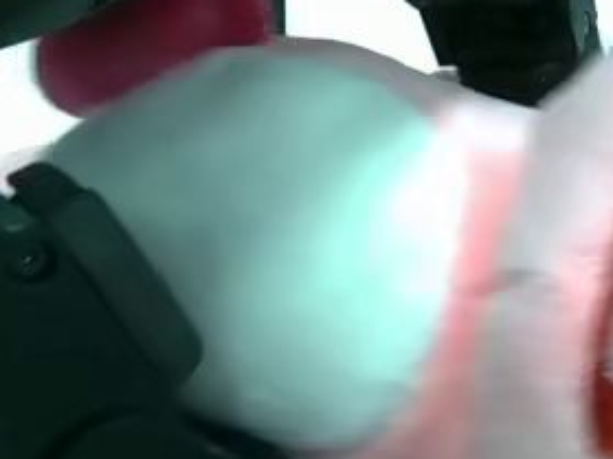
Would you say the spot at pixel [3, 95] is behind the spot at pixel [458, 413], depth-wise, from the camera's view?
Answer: yep
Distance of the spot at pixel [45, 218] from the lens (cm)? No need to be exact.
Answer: 8 cm
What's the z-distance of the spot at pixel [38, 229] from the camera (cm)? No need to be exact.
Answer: 8 cm
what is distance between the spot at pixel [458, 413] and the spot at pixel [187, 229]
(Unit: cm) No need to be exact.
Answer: 3 cm
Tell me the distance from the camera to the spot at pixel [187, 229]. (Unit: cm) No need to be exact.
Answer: 10 cm
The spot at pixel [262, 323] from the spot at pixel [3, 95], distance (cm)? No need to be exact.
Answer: 25 cm
